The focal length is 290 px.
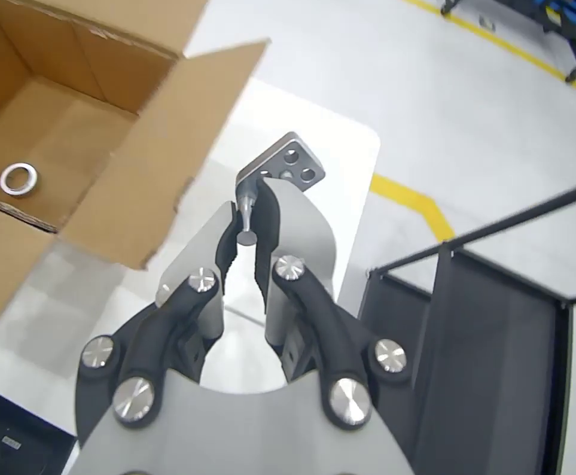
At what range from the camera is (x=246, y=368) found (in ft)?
1.264

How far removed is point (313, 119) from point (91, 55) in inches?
14.04

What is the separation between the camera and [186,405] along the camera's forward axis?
0.192 ft

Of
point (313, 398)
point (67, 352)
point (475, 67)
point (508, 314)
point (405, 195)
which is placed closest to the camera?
point (313, 398)

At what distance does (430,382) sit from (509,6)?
253.3 cm

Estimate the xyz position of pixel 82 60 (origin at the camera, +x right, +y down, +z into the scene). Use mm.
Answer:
(-283, -242, 328)

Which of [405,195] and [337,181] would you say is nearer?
[337,181]

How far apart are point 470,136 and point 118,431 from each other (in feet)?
5.857

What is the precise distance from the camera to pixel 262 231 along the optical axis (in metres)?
0.116

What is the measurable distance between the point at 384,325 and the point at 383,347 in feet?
3.347

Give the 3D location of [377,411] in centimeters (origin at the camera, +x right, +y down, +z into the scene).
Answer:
(1.9, 3.7, 6.6)

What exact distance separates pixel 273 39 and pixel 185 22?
132.1 cm

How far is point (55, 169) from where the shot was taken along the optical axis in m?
0.366

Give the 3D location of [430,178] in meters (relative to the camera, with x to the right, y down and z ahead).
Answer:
(0.632, -0.265, 1.323)

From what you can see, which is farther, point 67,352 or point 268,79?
point 268,79

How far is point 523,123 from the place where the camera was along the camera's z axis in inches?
62.75

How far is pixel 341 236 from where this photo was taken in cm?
45.8

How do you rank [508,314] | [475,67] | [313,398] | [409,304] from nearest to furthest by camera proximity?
[313,398] → [508,314] → [409,304] → [475,67]

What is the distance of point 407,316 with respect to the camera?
3.419ft

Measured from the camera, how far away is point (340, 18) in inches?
59.64

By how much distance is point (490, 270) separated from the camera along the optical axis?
2.473ft

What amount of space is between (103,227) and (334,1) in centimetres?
198.1
